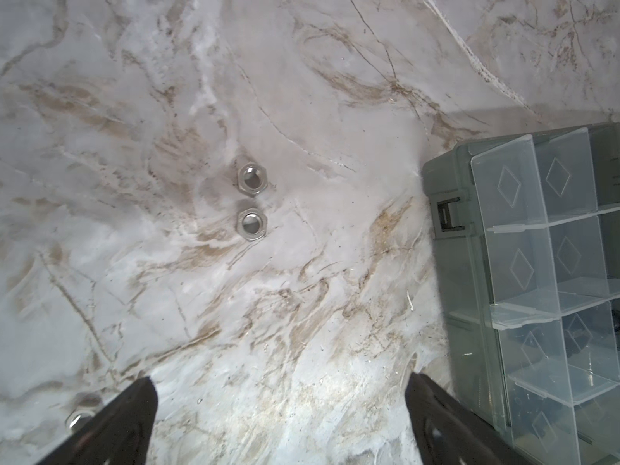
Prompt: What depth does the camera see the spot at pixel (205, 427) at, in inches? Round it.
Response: Maybe 8 in.

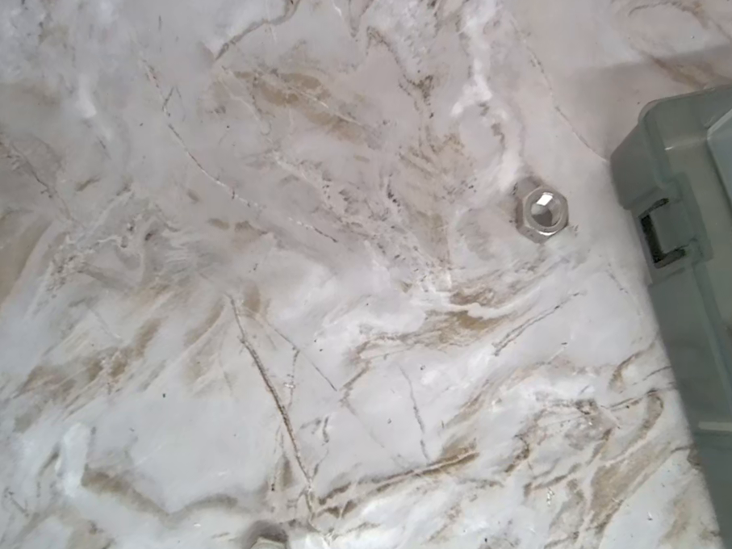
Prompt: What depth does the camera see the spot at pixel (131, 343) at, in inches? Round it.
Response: Maybe 11 in.

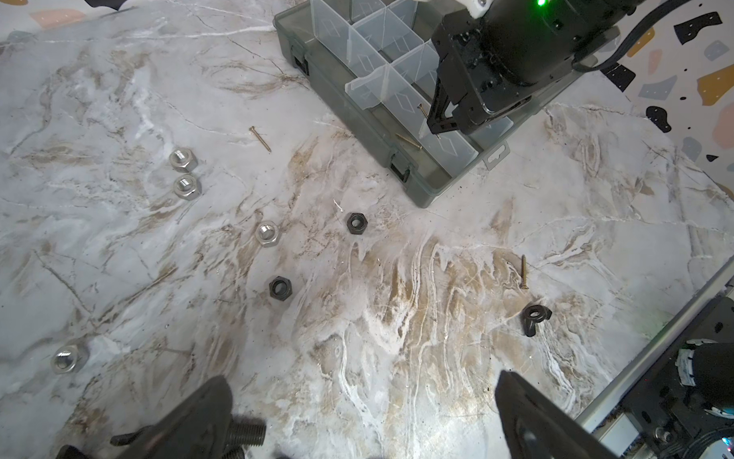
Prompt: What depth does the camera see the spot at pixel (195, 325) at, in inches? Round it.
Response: Maybe 10 in.

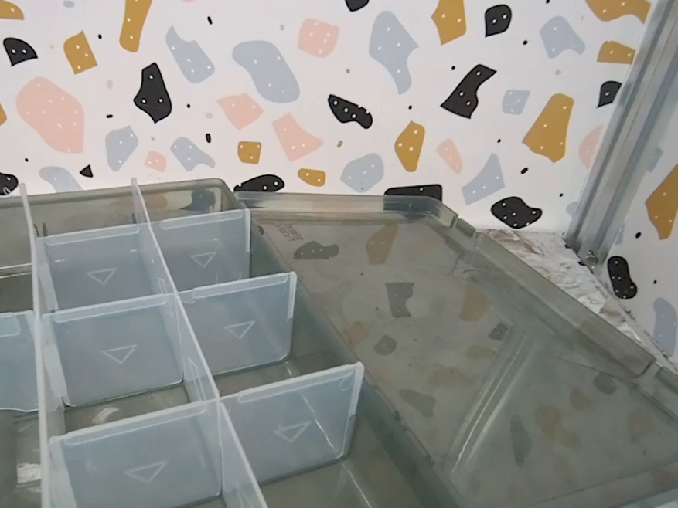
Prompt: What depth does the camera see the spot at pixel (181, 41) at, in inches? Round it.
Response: Maybe 17 in.

